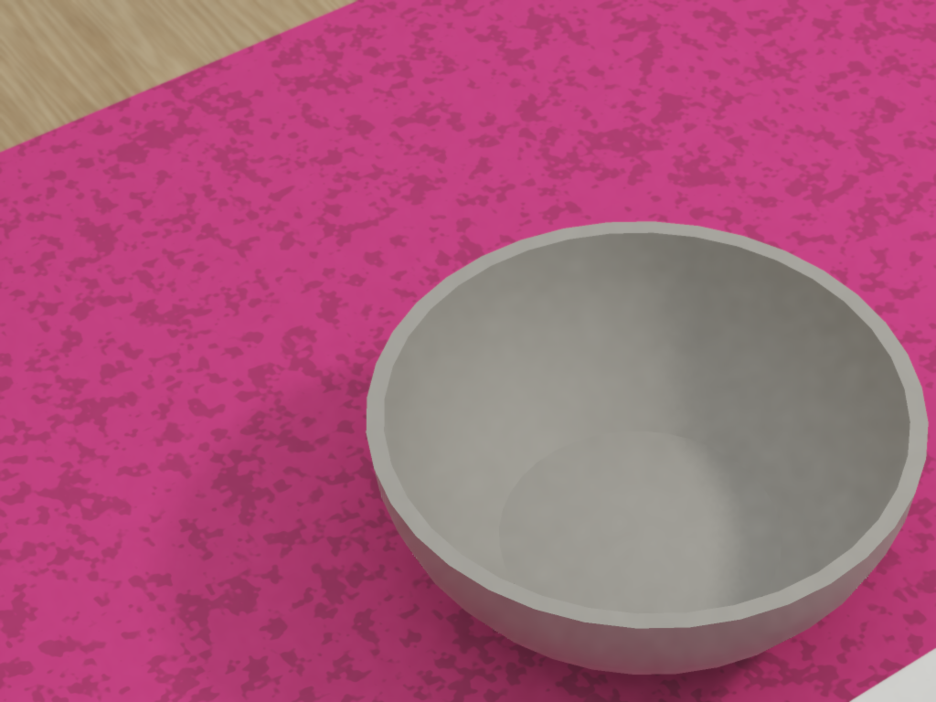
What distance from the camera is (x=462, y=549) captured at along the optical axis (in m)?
0.472

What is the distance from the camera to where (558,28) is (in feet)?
1.935

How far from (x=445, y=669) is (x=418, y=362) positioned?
54 millimetres

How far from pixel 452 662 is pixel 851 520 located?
7.3cm

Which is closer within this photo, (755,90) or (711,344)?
(711,344)

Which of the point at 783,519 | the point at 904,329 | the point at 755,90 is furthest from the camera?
the point at 755,90

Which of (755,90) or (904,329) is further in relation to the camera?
(755,90)

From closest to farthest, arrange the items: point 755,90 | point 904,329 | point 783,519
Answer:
point 783,519
point 904,329
point 755,90

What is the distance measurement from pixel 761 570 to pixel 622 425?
0.137 ft

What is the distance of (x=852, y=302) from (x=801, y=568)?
48mm

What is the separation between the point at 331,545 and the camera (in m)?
0.486

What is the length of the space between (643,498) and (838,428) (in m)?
0.037

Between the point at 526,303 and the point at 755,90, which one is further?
the point at 755,90

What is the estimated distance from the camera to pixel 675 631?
427 millimetres

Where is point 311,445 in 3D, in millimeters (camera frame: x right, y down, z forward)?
(-29, 18, 504)

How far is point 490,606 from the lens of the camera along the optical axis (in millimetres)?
436

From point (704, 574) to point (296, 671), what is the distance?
0.073 meters

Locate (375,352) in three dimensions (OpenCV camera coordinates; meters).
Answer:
(-0.018, 0.000, 0.521)

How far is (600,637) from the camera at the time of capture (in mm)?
430

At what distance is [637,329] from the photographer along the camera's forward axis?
1.639 feet

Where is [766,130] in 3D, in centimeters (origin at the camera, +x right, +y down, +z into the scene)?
(6.2, -4.6, 56.5)

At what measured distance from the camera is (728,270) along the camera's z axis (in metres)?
0.491

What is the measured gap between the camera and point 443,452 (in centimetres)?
48.3
